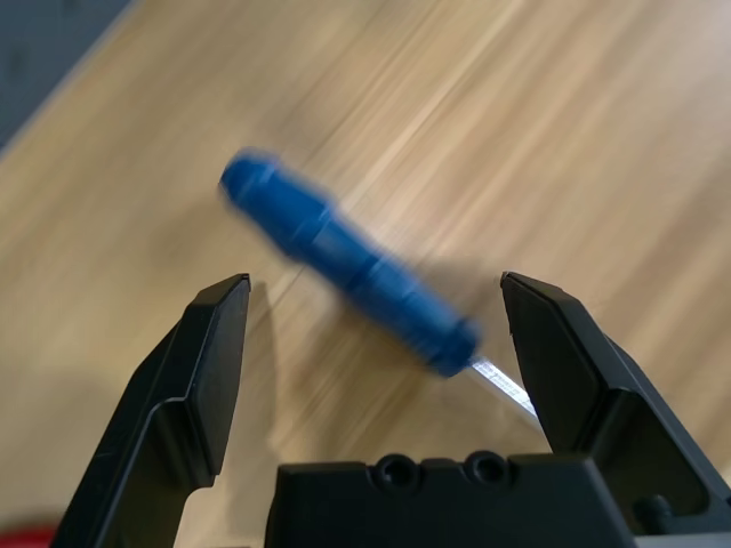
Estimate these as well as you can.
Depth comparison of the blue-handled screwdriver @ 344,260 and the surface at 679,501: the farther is the blue-handled screwdriver @ 344,260.
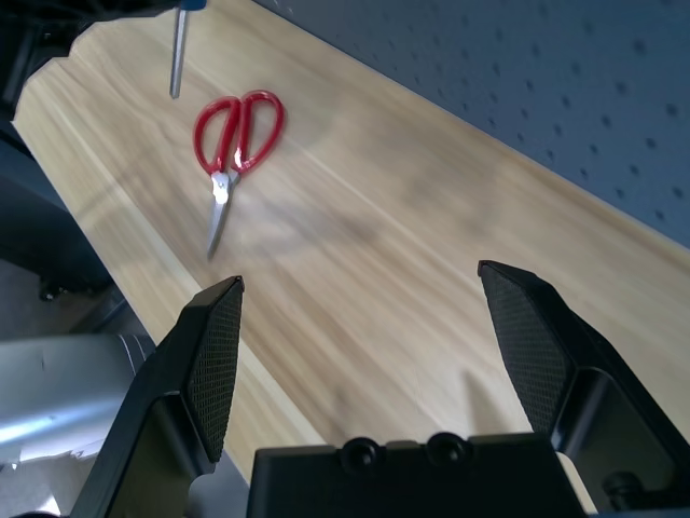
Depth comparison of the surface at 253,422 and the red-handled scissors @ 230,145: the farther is the red-handled scissors @ 230,145.
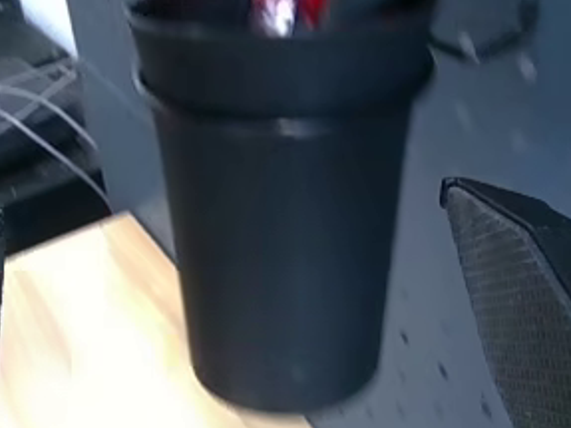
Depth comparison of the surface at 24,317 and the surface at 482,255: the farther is the surface at 24,317.
